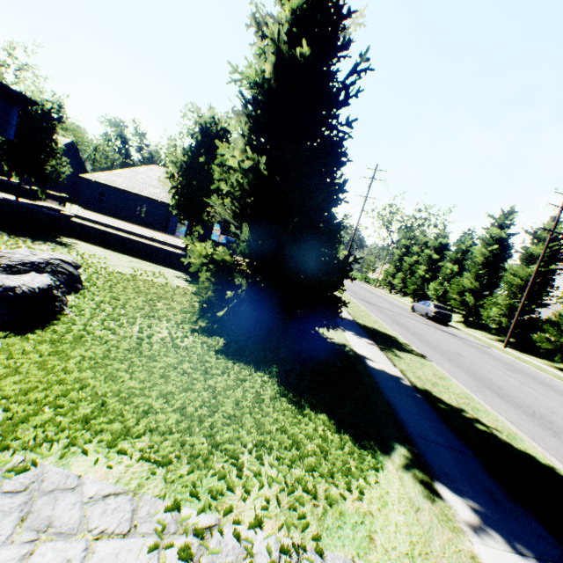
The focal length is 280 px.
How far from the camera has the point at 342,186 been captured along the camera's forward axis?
7.48 m

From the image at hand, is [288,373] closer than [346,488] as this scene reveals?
No

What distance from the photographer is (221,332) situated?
673 centimetres

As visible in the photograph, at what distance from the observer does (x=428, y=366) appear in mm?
9258

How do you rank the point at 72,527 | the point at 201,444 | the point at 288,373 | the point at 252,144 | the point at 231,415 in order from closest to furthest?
the point at 72,527, the point at 201,444, the point at 231,415, the point at 288,373, the point at 252,144

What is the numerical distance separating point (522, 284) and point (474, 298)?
643 centimetres

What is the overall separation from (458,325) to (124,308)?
3157cm

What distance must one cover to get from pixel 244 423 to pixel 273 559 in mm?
1614

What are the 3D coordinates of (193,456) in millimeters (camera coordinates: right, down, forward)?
(-946, 1868, 3012)

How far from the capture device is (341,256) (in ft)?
28.9

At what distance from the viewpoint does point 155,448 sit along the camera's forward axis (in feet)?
9.81

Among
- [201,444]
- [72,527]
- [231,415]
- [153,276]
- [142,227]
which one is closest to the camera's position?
[72,527]

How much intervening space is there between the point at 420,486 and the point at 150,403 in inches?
139

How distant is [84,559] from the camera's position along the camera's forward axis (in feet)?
6.32

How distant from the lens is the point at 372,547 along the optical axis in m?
2.63

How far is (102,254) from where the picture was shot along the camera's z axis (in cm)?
1147

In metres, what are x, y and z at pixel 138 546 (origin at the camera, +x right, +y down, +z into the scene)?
(-1.06, 1.97, 2.09)

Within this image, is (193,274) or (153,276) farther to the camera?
(193,274)

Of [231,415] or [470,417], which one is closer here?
[231,415]

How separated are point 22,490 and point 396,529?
342cm

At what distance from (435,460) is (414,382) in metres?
3.37

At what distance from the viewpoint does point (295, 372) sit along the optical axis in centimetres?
591

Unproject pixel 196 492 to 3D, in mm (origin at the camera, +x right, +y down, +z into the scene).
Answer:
(-779, 1932, 2582)
